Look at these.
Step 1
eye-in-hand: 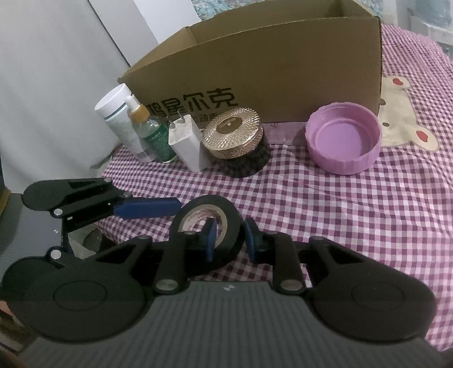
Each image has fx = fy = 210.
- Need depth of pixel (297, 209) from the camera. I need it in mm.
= 172
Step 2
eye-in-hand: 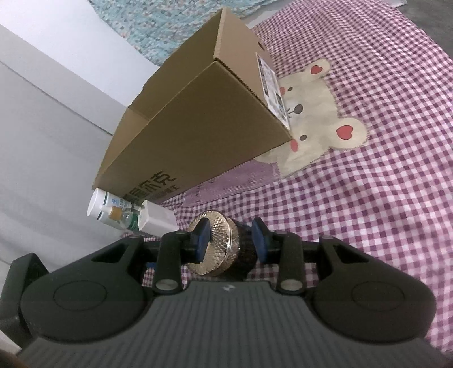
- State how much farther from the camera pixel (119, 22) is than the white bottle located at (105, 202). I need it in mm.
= 747
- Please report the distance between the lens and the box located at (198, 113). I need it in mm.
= 190
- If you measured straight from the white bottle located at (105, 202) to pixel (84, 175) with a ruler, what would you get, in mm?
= 984
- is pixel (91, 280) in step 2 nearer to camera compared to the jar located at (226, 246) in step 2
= yep
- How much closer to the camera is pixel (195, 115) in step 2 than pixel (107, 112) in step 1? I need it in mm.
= 31
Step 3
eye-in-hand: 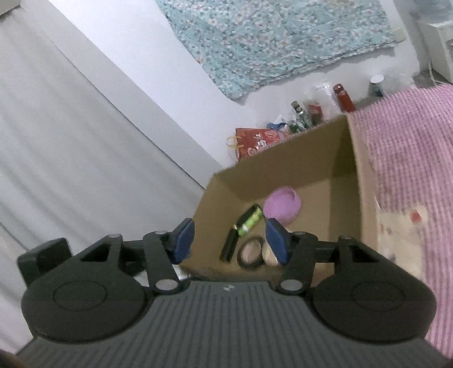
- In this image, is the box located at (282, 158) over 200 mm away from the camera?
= yep
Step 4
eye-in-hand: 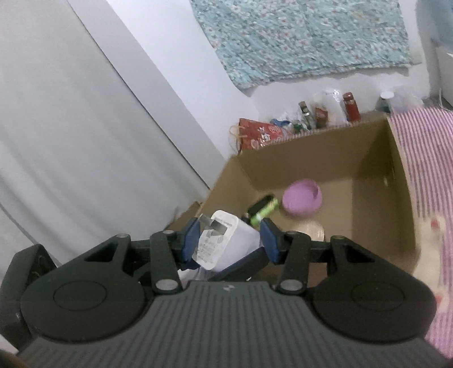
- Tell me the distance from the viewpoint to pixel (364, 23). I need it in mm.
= 794
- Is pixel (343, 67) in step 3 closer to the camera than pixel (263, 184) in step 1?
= nope
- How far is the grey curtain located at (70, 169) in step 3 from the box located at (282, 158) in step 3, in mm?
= 1126
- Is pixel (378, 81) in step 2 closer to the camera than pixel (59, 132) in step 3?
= yep
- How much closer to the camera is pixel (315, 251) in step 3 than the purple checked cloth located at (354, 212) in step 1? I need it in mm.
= 68
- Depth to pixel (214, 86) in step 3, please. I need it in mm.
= 1413
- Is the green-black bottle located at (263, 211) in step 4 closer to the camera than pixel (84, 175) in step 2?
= yep
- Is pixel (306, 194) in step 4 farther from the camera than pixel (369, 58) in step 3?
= nope
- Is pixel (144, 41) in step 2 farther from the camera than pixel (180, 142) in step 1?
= yep
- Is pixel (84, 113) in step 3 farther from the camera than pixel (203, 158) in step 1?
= yep
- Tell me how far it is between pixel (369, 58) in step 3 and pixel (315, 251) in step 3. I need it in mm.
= 1420
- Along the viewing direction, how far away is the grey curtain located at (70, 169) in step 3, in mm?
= 939
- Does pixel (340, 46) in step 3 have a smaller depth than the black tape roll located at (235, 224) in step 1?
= nope
